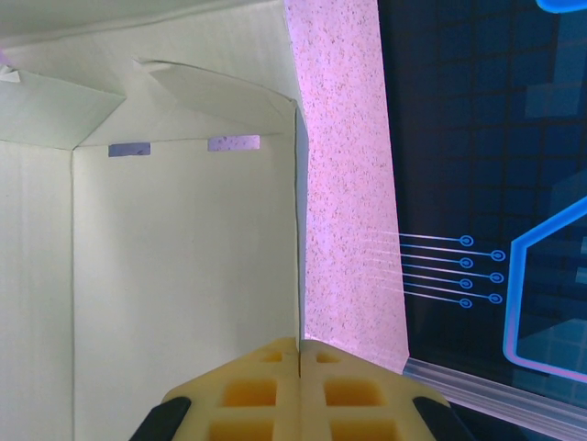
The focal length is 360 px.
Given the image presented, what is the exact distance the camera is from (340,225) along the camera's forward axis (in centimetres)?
35.8

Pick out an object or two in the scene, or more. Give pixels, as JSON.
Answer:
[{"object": "paper box", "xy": [183, 276]}]

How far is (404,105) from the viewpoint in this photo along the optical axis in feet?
1.456

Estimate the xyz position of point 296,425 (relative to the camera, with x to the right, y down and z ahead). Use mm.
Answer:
(0, 32, 57)

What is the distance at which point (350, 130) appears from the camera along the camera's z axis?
14.08 inches

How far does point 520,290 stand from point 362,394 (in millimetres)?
507

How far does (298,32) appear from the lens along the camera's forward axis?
270mm

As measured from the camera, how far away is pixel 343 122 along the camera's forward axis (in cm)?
34.3

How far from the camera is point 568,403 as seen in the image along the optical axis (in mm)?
526

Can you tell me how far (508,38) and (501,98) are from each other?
5.9cm

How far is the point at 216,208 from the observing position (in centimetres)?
16.1

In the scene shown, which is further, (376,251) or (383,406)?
(376,251)

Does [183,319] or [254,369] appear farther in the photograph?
[183,319]

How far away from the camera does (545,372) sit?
1.708 feet

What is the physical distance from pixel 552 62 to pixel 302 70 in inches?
10.29

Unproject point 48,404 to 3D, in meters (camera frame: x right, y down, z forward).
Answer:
(-0.118, 0.086, 0.170)

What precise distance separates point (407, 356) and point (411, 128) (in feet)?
1.281

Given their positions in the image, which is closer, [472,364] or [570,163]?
[570,163]
